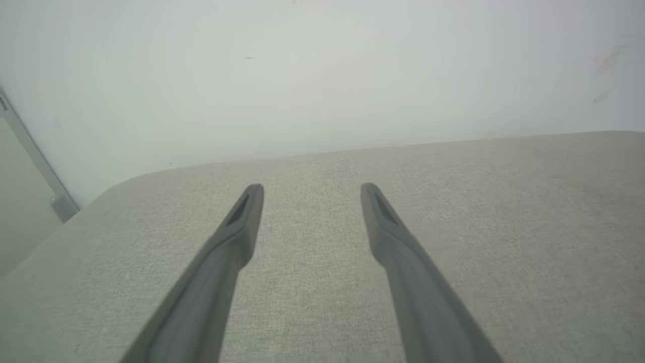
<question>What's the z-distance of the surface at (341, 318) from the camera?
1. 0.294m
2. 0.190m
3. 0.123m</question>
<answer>2</answer>
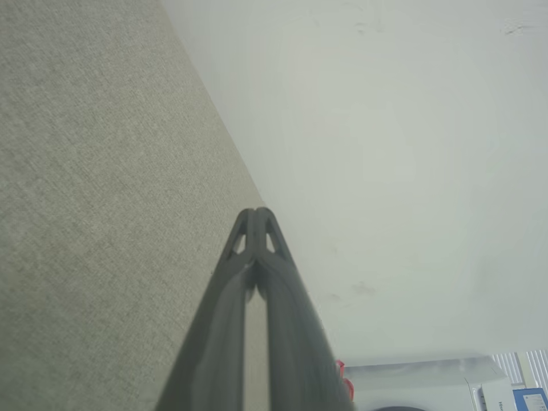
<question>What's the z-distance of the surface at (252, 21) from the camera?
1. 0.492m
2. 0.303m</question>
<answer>1</answer>
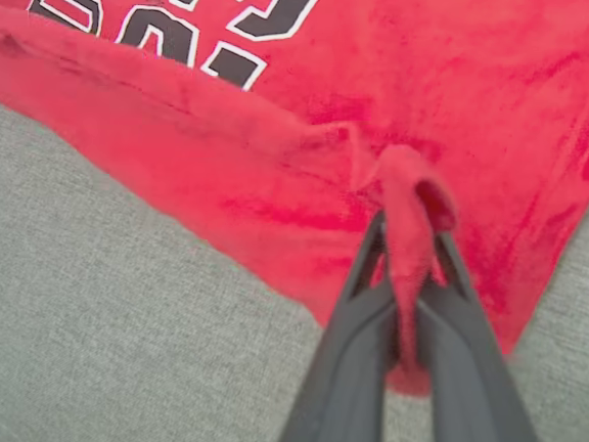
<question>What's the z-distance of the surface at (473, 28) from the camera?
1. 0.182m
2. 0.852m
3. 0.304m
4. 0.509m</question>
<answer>1</answer>
